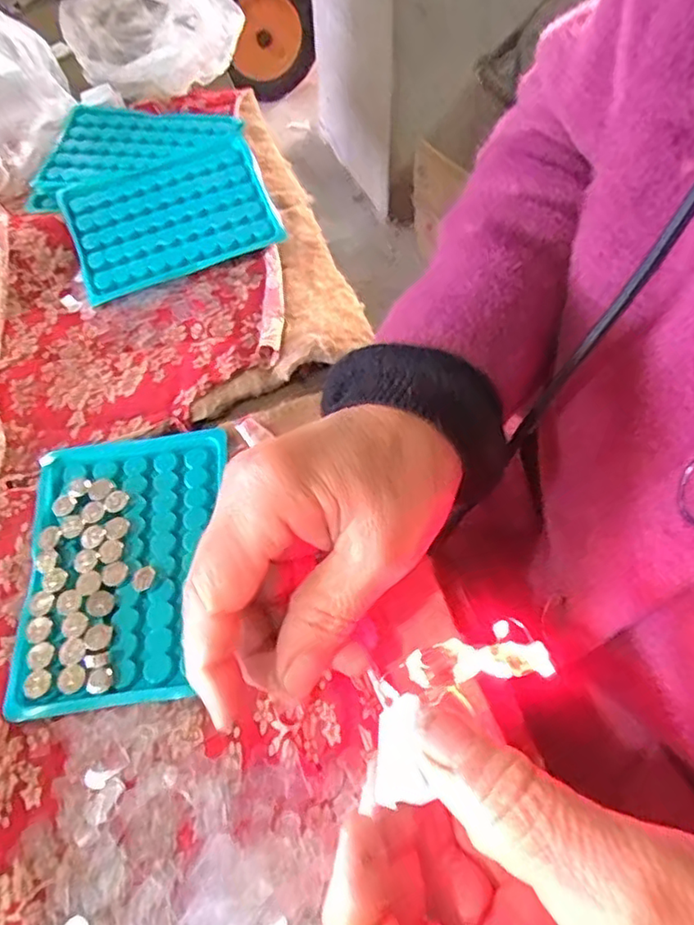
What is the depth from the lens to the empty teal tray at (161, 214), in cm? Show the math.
Opposite edges: (76, 253), (265, 189)
Real span across the view ≈ 13.2 cm
Span in the image = √((265 - 76)² + (253 - 189)²) = 200 px
Focal length ≈ 610 px
Distance from the camera = focal length · real span / span in the image = 610 · 13.2 / 200 = 40.3 cm
